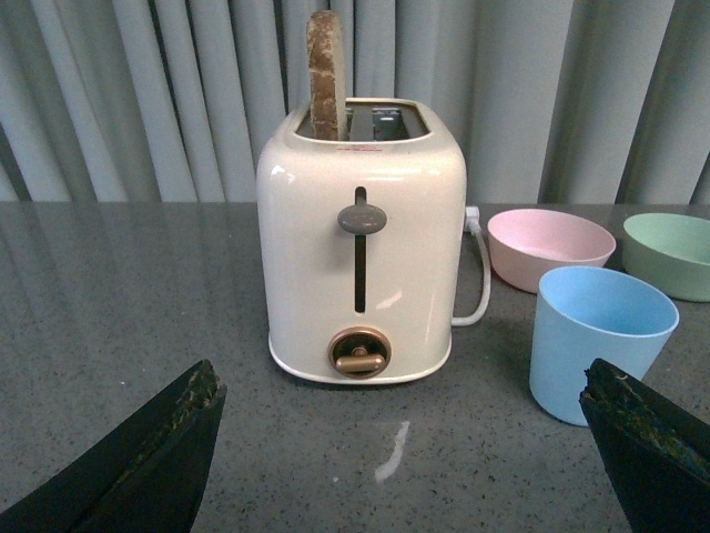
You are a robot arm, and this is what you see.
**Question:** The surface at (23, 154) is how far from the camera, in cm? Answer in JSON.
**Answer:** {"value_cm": 60}

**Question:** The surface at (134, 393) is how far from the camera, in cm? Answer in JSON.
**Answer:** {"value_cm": 31}

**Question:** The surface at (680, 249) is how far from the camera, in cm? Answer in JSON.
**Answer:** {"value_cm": 47}

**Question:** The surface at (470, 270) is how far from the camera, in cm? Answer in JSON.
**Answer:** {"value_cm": 45}

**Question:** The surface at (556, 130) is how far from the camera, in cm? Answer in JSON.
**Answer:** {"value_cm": 60}

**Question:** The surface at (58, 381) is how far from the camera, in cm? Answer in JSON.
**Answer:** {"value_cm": 32}

